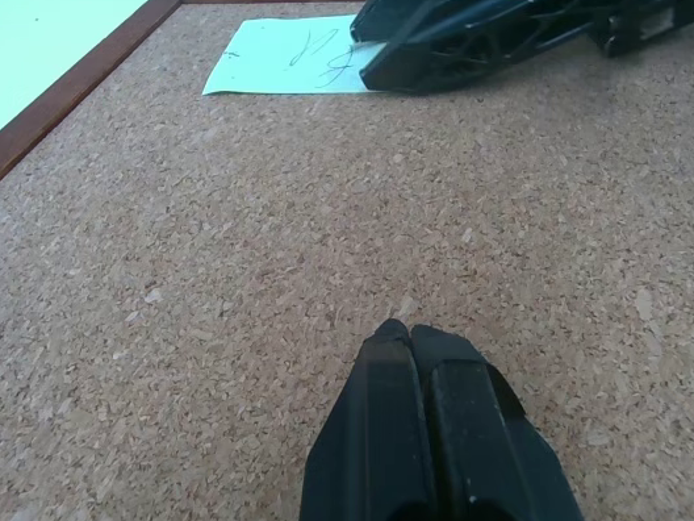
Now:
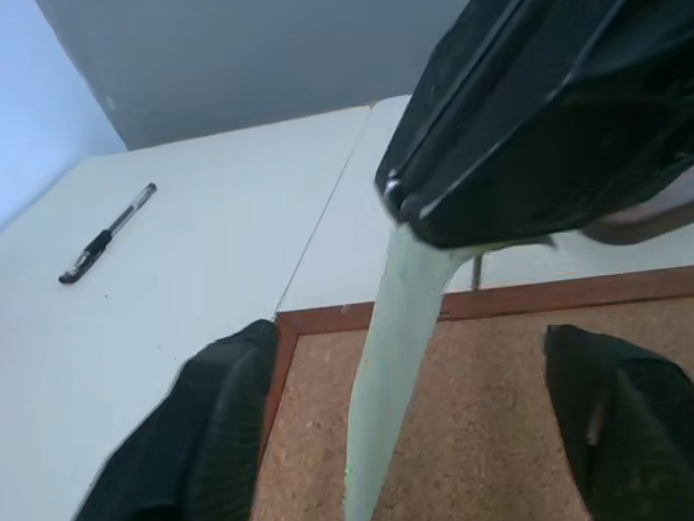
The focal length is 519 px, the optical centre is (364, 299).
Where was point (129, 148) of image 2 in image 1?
out of view
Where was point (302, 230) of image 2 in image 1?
out of view
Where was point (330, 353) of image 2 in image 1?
[207, 17]
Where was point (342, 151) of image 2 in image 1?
out of view
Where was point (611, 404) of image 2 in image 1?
on the gripper
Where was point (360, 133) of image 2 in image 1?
out of view
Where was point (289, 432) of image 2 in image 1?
[132, 72]
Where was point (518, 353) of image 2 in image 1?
hidden
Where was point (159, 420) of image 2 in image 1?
on the gripper
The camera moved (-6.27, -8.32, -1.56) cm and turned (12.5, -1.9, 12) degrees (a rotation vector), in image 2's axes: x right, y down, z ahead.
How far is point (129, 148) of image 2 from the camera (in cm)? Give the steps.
Match in image 1: out of view, so can't triangulate
Depth ≈ 77.7 cm
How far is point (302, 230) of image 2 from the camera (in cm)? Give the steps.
Match in image 1: out of view, so can't triangulate
Depth ≈ 37.7 cm
